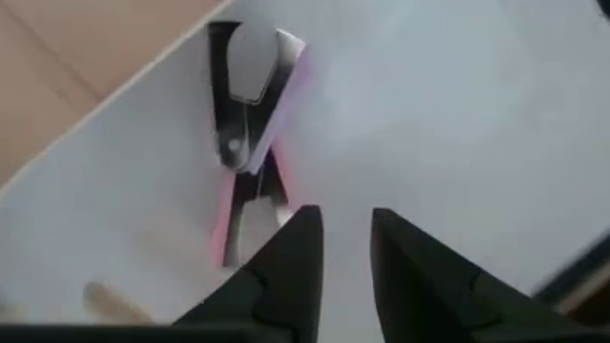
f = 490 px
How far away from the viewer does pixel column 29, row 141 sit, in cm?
Maybe 19.4 centimetres.
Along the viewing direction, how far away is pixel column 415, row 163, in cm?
23.9 centimetres.
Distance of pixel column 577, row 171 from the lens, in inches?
Roughly 10.3 inches.
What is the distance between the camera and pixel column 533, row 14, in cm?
The camera is 22.5 centimetres from pixel column 533, row 14.
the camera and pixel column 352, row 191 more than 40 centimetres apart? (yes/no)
No
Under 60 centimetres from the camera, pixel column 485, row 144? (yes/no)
Yes
